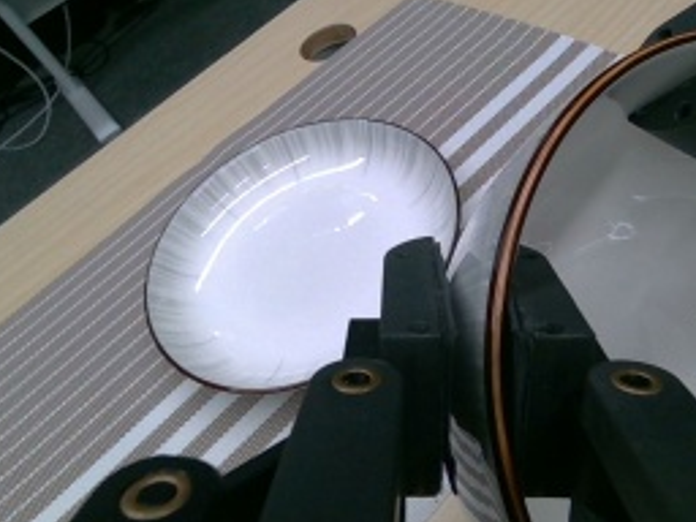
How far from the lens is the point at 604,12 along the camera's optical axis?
0.40 meters

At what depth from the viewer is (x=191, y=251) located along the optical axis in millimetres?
367

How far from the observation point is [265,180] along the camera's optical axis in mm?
386

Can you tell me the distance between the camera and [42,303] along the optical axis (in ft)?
1.37

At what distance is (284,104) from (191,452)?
0.27m

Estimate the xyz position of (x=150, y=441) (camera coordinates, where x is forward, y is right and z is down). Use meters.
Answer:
(0.320, -0.102, 0.094)

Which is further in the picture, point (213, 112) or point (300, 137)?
point (213, 112)

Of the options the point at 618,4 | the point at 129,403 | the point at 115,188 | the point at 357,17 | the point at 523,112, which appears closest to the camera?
the point at 129,403

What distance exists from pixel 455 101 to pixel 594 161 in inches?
11.58

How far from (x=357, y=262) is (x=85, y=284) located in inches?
7.81

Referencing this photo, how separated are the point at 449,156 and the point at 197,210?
0.526 ft

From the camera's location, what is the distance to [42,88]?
1.92 metres

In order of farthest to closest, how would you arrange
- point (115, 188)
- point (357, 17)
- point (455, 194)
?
point (357, 17), point (115, 188), point (455, 194)

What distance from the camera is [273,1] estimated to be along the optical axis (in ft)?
6.57

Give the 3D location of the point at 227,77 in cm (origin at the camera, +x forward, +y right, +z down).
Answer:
(51.5, -10.1, -15.6)

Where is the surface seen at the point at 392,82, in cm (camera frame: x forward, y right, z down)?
(43.0, 3.4, -13.0)

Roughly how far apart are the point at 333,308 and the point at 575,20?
27.2 cm

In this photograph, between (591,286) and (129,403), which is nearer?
(591,286)

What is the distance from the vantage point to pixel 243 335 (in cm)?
32.9

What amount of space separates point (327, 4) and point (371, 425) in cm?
53.1

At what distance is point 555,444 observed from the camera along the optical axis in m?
0.07

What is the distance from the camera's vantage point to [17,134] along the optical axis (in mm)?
1982
